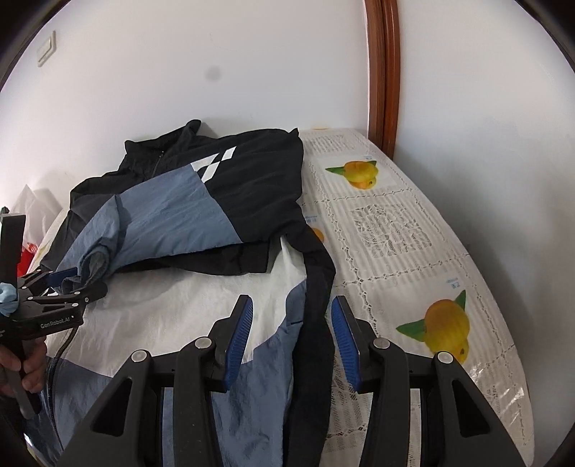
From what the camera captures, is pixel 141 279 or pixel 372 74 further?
pixel 372 74

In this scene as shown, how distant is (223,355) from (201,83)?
510 mm

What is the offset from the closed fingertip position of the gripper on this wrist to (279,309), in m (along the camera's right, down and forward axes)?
(-0.011, 0.018, 0.052)

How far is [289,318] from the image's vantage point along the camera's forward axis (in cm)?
14.4

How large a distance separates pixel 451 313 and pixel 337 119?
0.47m

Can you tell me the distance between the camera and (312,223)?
249 millimetres

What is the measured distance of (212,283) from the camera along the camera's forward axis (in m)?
0.21

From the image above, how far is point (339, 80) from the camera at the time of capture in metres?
0.39

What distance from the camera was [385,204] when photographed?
0.26 m

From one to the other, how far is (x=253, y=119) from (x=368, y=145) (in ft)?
0.85

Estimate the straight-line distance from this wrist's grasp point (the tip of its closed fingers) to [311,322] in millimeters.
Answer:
24

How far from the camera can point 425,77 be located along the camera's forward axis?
238mm

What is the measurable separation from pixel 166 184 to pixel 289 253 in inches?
10.29

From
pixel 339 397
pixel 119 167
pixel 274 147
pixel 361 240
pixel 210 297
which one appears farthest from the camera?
pixel 119 167

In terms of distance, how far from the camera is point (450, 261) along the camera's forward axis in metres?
0.19

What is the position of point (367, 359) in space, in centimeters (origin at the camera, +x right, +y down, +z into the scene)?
(2.6, 4.0, 6.6)

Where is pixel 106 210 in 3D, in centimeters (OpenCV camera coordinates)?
(-31.9, -5.8, 28.1)

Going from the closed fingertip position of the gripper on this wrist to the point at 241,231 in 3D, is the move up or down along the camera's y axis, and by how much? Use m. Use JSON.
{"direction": "up", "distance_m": 0.049}

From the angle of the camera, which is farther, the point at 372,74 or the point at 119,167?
the point at 119,167

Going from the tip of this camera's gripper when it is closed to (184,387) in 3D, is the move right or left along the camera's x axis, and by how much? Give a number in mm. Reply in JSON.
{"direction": "left", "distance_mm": 35}

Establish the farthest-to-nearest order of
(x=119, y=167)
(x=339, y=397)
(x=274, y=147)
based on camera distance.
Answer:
1. (x=119, y=167)
2. (x=274, y=147)
3. (x=339, y=397)

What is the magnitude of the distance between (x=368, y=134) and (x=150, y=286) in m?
0.53

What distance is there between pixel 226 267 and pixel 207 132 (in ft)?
1.30

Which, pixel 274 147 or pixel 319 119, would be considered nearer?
pixel 274 147

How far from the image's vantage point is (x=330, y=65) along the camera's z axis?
0.36 metres

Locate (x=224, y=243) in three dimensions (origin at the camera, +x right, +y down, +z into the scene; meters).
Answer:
(-0.061, -0.001, 0.196)

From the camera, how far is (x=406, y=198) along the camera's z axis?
0.27m
